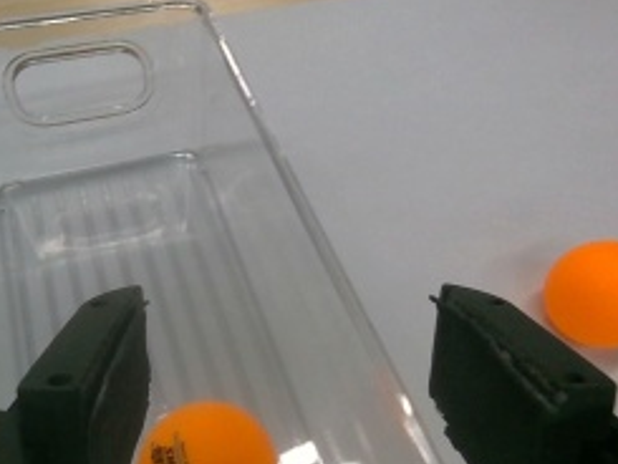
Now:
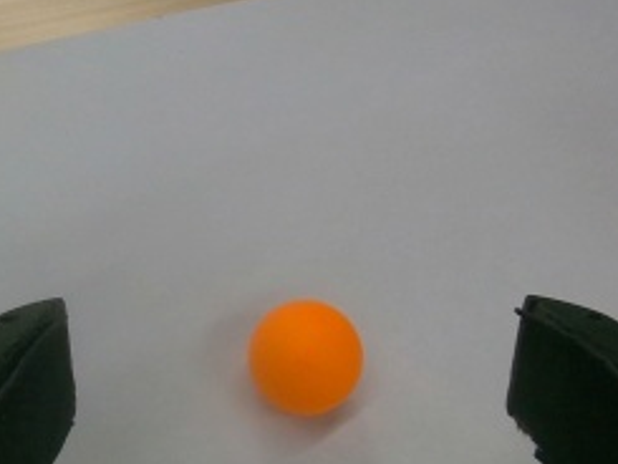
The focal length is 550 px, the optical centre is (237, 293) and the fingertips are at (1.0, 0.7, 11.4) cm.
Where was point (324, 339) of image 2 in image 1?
out of view
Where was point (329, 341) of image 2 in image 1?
out of view
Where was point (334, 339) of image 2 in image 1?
out of view
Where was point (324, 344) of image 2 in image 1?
out of view
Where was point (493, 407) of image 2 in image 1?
out of view
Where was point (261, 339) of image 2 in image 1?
[568, 270]
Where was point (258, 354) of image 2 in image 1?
[564, 283]
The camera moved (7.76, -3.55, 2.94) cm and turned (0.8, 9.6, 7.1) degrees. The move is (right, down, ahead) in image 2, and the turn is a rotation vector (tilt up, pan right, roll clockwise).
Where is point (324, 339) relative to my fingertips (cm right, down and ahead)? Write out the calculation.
In image 1: out of view, so can't triangulate
Depth: about 18.1 cm
Right of the camera = (x - centre x) * depth / focal length = (324 - 237) * 18.1 / 550 = 2.9 cm
Down from the camera = (y - centre y) * depth / focal length = (339 - 293) * 18.1 / 550 = 1.5 cm
Offset = (right, down, depth) - fingertips = (2.9, 1.5, 18.1) - (1.0, 0.7, 11.4) = (1.9, 0.8, 6.7) cm
Between the fingers? no
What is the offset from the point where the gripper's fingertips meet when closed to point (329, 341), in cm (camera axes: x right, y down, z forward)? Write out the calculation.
In image 1: out of view, so can't triangulate
Depth: about 18.1 cm
Right of the camera = (x - centre x) * depth / focal length = (329 - 237) * 18.1 / 550 = 3.0 cm
Down from the camera = (y - centre y) * depth / focal length = (341 - 293) * 18.1 / 550 = 1.6 cm
Offset = (right, down, depth) - fingertips = (3.0, 1.6, 18.1) - (1.0, 0.7, 11.4) = (2.0, 0.9, 6.7) cm
Between the fingers? no
